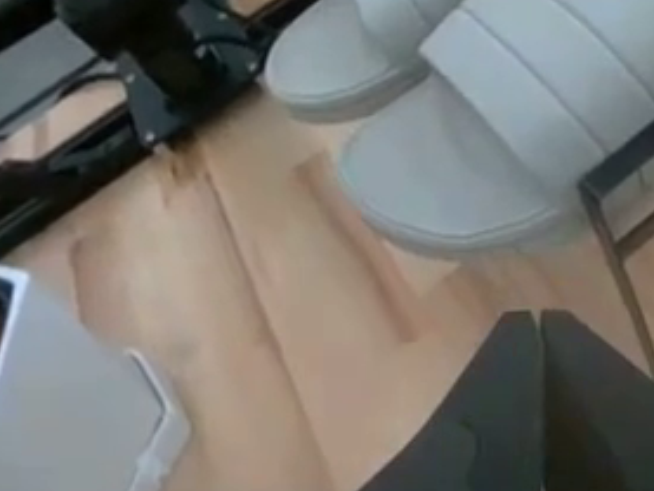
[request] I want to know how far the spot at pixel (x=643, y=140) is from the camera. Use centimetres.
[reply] That's 24.1 cm.
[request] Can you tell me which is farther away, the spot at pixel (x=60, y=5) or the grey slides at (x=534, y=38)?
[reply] Looks like the spot at pixel (x=60, y=5).
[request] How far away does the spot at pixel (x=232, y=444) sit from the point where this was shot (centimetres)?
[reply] 49.7 cm.
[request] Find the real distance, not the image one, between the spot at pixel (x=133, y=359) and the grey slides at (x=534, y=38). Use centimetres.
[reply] Around 36.8 cm, point to point.
